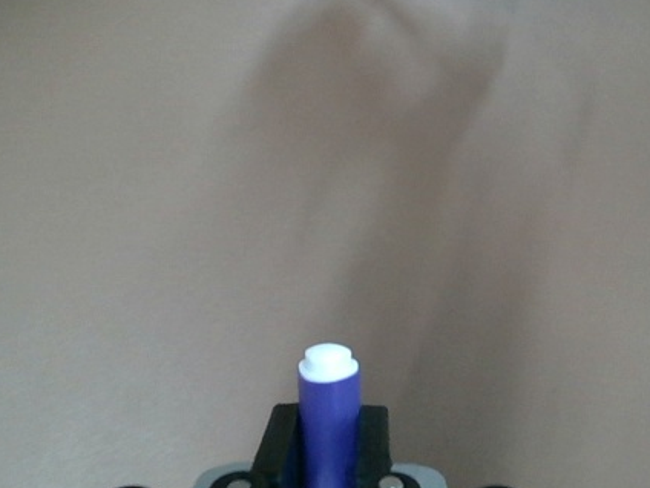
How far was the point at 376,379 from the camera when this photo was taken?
1.101ft

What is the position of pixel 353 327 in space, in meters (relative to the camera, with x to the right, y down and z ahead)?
(0.017, 0.048, 0.344)

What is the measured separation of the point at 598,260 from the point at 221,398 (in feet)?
0.837

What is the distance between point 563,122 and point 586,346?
16.6 centimetres

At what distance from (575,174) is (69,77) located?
341 mm

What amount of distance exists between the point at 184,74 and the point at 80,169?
91 mm

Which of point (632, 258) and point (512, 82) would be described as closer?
point (632, 258)

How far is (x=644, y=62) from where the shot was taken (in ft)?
1.507

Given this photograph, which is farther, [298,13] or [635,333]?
[298,13]

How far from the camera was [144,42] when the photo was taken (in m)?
0.391

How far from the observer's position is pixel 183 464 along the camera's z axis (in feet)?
1.010

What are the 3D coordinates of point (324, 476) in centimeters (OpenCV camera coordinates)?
(0.0, 5.8, 15.1)

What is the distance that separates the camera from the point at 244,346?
1.091ft

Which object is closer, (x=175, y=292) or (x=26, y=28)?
(x=175, y=292)

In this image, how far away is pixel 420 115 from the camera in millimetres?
404

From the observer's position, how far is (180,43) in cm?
39.5

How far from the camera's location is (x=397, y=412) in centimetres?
33.1

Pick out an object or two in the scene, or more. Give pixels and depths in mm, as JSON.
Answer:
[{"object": "purple pen", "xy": [327, 407], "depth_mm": 148}]
